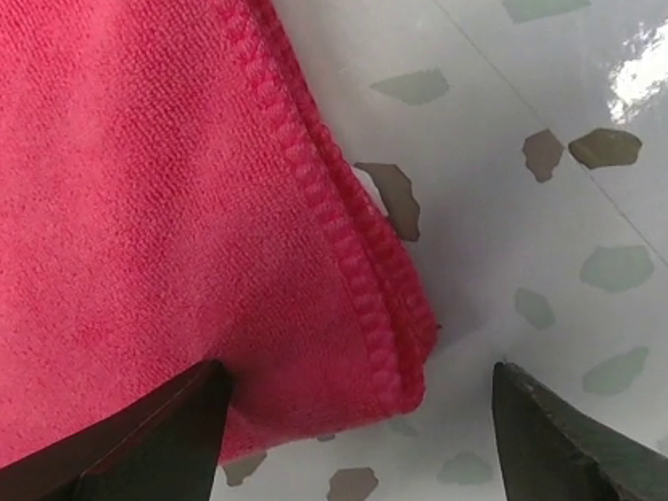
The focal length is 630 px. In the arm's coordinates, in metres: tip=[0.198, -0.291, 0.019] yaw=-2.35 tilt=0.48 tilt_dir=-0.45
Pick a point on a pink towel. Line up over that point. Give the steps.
Pink towel: at (115, 197)
Spot straight below the gripper: (357, 374)
Offset right in the image ≈ -0.048 m
Offset up in the image ≈ 0.044 m
Image right, in the arm's axes = (cos(yaw), sin(yaw)) = (cos(-2.35), sin(-2.35)) = (-0.703, -0.711)
Image up, in the arm's axes = (-sin(yaw), cos(yaw)) = (0.711, -0.703)
Move = offset right × image right + offset up × image up = -0.048 × (-0.703, -0.711) + 0.044 × (0.711, -0.703) = (0.065, 0.003) m
Goal = tip + move = (0.198, -0.291) + (0.065, 0.003) = (0.263, -0.288) m
Length of the move = √(0.065² + 0.003²) = 0.065 m
Lined up already (within 0.02 m)? 0.065 ≥ 0.02, so no
